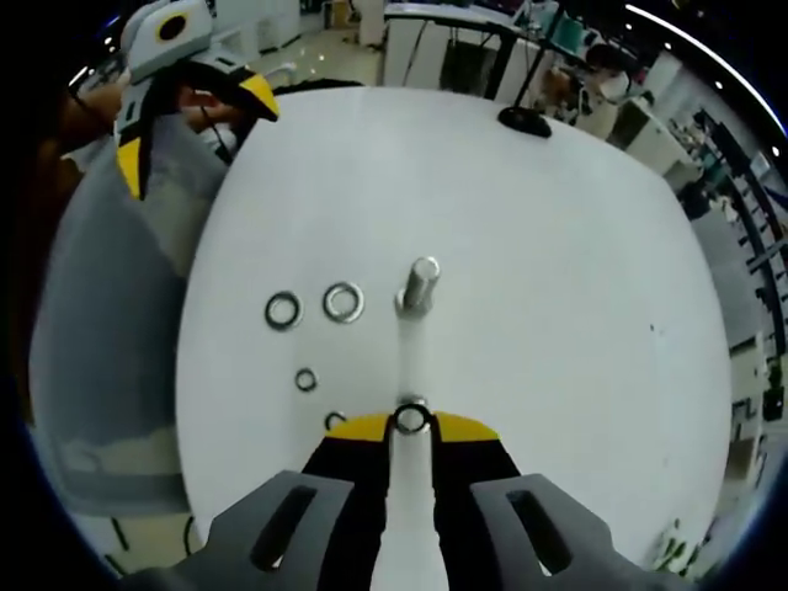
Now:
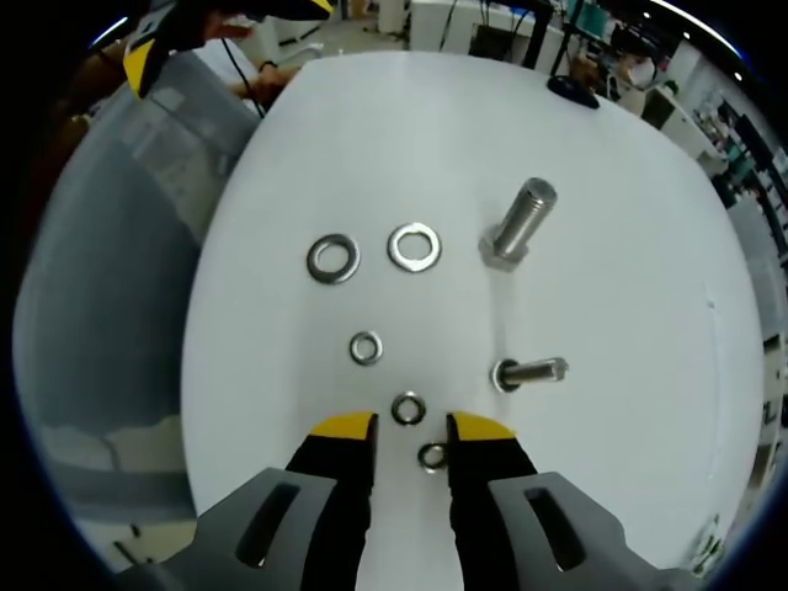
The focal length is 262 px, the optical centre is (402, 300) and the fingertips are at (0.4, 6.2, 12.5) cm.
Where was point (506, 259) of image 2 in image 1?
[415, 311]
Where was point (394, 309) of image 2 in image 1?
[327, 351]
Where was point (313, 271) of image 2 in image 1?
[269, 320]
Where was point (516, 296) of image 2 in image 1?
[425, 339]
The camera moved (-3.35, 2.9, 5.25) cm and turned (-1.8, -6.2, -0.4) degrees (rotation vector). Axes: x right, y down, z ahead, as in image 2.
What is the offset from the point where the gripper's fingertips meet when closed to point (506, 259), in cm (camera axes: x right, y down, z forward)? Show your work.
Same point in image 1: (415, 311)
Lens distortion: too large to triangulate
Depth ≈ 15.5 cm
Right of the camera ≈ 6.6 cm
Down from the camera ≈ -2.6 cm
Offset = (right, down, depth) - fingertips = (6.6, -2.6, 15.5) - (0.4, 6.2, 12.5) = (6.2, -8.8, 3.0) cm
If I closed now, would that point be between the fingertips? no
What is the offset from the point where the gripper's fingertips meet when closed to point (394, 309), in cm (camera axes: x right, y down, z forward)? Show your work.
Same point in image 1: (327, 351)
Lens distortion: too large to triangulate
Depth ≈ 15.4 cm
Right of the camera = (x - centre x) × depth / focal length = (394 - 402) × 15.4 / 262 = -0.5 cm
Down from the camera = (y - centre y) × depth / focal length = (309 - 300) × 15.4 / 262 = 0.5 cm
Offset = (right, down, depth) - fingertips = (-0.5, 0.5, 15.4) - (0.4, 6.2, 12.5) = (-0.9, -5.7, 2.9) cm
If I closed now, would that point be between the fingertips? no
